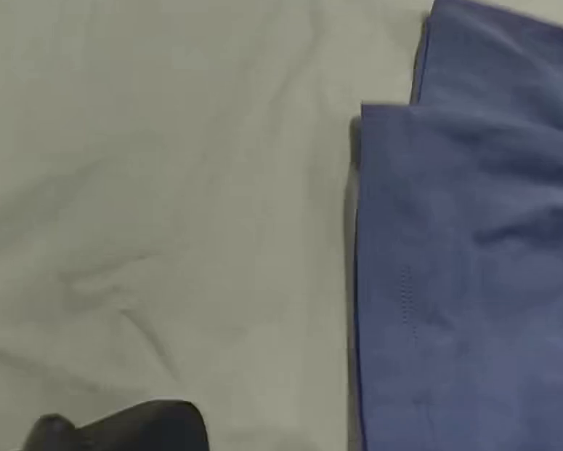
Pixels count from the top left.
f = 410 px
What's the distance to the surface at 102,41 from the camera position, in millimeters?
That's 258mm.
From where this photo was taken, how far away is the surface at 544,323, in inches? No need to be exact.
About 5in.
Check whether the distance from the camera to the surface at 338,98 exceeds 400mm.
no
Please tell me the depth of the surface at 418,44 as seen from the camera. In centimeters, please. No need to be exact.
Close to 24cm.
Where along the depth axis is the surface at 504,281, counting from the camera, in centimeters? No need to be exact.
14cm from the camera.
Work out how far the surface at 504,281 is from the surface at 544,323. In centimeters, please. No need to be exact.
Approximately 2cm.
